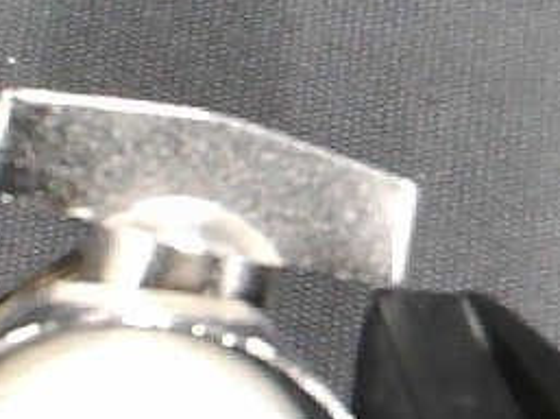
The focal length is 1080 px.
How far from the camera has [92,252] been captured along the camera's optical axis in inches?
4.34

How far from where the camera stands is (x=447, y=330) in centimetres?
11.1

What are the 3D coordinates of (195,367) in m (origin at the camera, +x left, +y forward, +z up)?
(0.008, 0.097, -0.014)

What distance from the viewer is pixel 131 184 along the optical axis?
0.360ft

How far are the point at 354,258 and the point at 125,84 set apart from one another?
0.487 feet

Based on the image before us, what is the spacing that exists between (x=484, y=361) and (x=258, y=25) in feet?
0.552

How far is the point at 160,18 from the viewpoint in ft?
0.850

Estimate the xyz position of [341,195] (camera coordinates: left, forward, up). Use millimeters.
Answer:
(-6, 117, 2)

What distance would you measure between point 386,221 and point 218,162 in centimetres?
2.0

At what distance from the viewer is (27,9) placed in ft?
0.832

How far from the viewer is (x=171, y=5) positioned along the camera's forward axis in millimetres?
260

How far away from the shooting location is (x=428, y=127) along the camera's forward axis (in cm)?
26.7

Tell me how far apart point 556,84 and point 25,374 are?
0.205 metres

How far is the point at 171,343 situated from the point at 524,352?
0.034 meters

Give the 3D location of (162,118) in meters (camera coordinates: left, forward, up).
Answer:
(0.012, 0.109, 0.009)

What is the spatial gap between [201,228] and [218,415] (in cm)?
2.3

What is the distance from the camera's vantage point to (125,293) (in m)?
0.106

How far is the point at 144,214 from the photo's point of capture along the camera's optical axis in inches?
4.31
